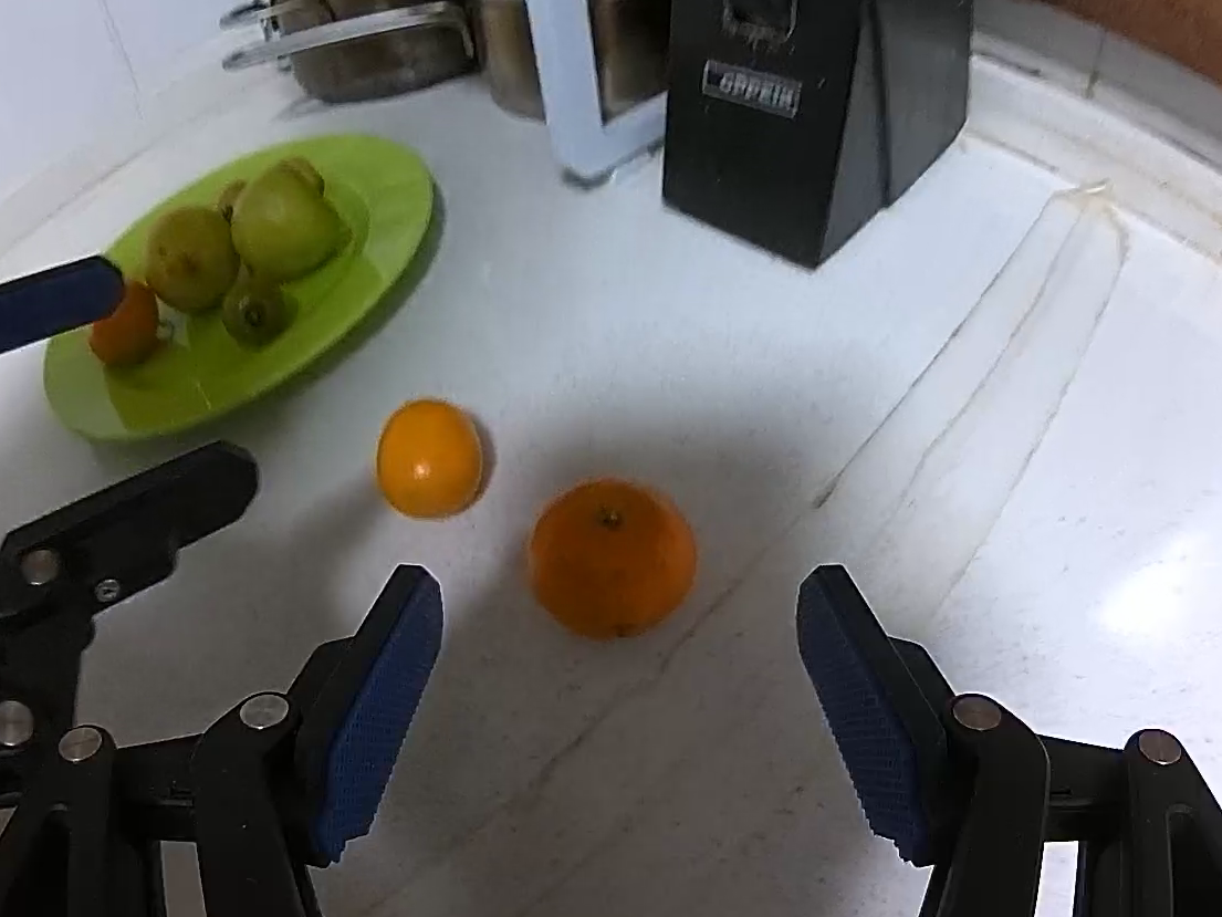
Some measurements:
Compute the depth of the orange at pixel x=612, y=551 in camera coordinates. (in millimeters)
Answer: 157 millimeters
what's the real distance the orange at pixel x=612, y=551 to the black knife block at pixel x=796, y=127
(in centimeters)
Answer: 16.4 centimeters
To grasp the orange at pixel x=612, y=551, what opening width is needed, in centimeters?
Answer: 4.0 centimeters
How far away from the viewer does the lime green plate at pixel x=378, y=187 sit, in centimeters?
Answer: 31.5 centimeters
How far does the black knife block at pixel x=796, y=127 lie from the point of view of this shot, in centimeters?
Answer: 22.8 centimeters
